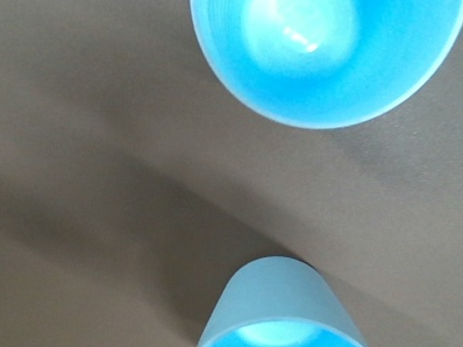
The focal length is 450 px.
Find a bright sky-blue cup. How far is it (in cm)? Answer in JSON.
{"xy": [326, 16], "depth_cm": 20.3}
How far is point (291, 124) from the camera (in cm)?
14.6
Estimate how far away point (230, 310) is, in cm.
18.2
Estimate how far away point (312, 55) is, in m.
0.208
